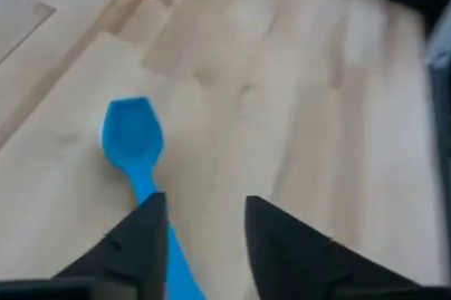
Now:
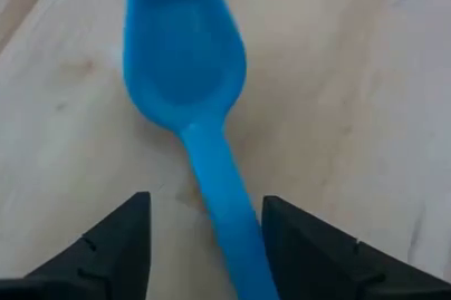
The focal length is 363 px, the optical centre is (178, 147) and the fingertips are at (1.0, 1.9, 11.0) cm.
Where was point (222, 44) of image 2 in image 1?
[151, 131]
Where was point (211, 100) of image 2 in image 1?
[145, 158]
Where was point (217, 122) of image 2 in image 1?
[147, 168]
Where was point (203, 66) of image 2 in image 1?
[142, 141]
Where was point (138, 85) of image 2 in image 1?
[110, 146]
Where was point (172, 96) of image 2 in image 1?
[127, 153]
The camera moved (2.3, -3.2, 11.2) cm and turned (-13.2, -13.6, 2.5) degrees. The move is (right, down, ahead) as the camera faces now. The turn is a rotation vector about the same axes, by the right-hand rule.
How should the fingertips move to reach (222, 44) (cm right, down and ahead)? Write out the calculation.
Match in image 1: (151, 131)
Lens distortion: small, but there's too little parallax to triangulate reliably
Depth ≈ 12.0 cm
Right of the camera = (x − centre x) × depth ÷ focal length = (222 − 178) × 12.0 ÷ 363 = 1.5 cm
Down from the camera = (y − centre y) × depth ÷ focal length = (44 − 147) × 12.0 ÷ 363 = -3.4 cm
Offset = (right, down, depth) − fingertips = (1.5, -3.4, 12.0) − (1.0, 1.9, 11.0) = (0.5, -5.3, 1.0) cm
Between the fingers? no
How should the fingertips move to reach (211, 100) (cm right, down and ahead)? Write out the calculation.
Match in image 1: (145, 158)
Lens distortion: small
Without the rotation = (145, 158) rotated by (13.2, 13.6, -2.5) degrees = (231, 72)
Parallax in y = 72 − 100 = -28 px
Pixels from centre = 72 − 147 = -75 px
Depth = (focal length × move down − pixels from centre × move ahead) ÷ parallax = (363 × (-3.2) − (-75) × 11.2) ÷ (-28) = (-1161.6 − (-840)) ÷ (-28) = -321.6 ÷ (-28) = 11.5 cm
Right of the camera = (x − centre x) × depth ÷ focal length = (211 − 178) × 11.5 ÷ 363 = 1.0 cm
Down from the camera = (y − centre y) × depth ÷ focal length = (100 − 147) × 11.5 ÷ 363 = -1.5 cm
Offset = (right, down, depth) − fingertips = (1.0, -1.5, 11.5) − (1.0, 1.9, 11.0) = (0.0, -3.4, 0.5) cm
Between the fingers? no
